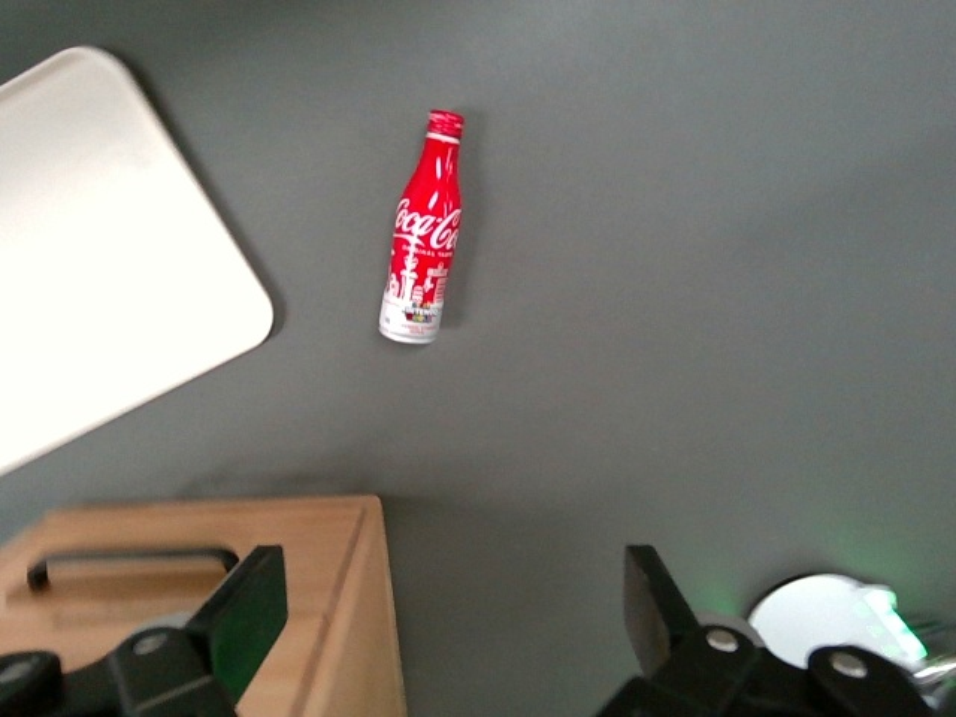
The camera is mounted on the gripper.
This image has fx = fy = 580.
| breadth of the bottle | 2 inches |
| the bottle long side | 7 inches |
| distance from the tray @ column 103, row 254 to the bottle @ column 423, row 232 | 11 inches |
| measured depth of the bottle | 18 inches |
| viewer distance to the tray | 19 inches |
